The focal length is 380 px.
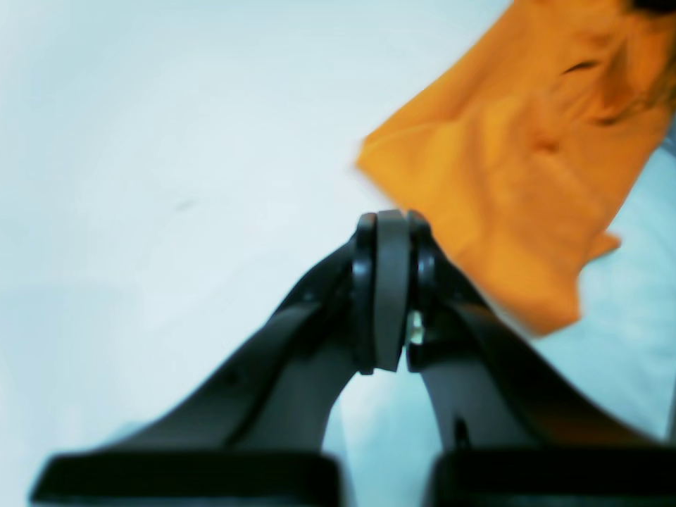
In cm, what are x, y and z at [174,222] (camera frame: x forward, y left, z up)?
(16.2, 6.4, 1.2)

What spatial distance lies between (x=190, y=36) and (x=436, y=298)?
181mm

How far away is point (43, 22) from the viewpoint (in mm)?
173

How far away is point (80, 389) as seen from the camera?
0.14m

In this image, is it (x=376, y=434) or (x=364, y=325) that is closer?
(x=364, y=325)

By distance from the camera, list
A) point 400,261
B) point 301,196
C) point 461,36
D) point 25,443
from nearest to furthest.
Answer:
point 400,261, point 25,443, point 301,196, point 461,36

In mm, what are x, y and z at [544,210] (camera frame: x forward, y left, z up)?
(240, -138, 29)

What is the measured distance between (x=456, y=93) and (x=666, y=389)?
23.3 centimetres

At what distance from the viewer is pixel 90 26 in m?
0.18

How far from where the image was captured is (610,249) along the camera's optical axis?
9.61 inches

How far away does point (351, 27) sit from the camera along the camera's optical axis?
0.23 meters

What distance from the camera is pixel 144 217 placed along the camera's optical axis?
0.523 feet

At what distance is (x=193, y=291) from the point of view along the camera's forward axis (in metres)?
0.16

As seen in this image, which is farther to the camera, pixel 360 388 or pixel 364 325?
pixel 360 388

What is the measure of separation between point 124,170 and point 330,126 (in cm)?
9.5

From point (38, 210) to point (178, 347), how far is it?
6.9cm

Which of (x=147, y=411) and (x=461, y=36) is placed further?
(x=461, y=36)

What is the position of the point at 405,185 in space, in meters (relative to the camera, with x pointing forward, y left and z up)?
(0.203, -0.037, 0.036)

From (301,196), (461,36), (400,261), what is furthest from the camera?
(461,36)

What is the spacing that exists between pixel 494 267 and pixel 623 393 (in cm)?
11.2

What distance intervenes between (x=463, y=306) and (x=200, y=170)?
135 millimetres

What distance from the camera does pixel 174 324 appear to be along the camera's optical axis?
5.92 inches

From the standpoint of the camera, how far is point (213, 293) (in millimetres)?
158
